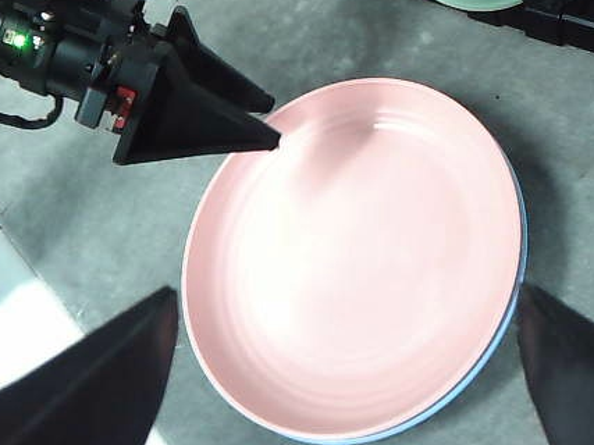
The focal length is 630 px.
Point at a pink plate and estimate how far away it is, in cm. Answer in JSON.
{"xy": [356, 255], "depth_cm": 36.1}
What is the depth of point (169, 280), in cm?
42.9
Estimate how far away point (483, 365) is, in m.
0.307
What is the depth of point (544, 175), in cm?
33.6
